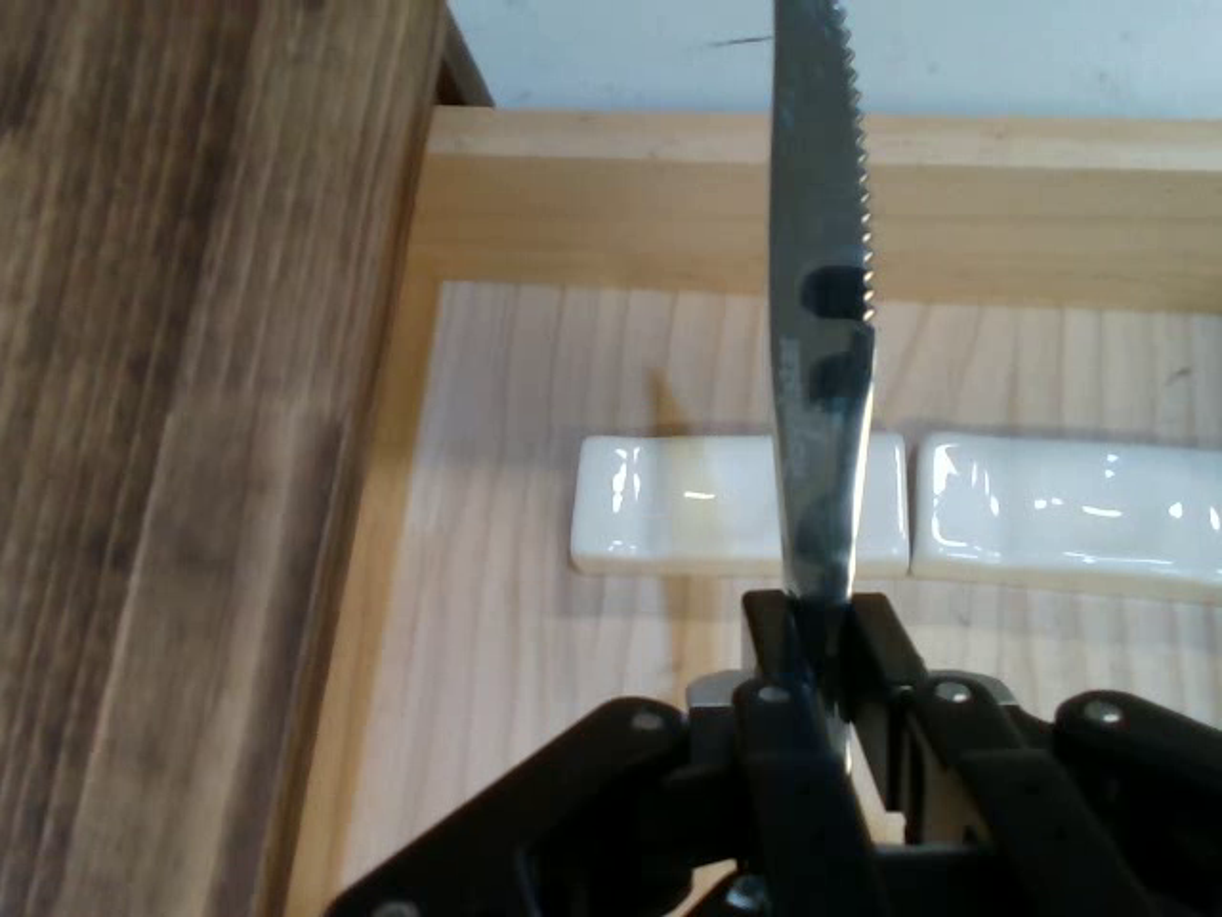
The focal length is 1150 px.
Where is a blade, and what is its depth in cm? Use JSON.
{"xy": [820, 325], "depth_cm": 15.3}
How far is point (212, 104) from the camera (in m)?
0.33
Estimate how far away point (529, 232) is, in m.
0.37
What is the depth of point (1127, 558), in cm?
33.8
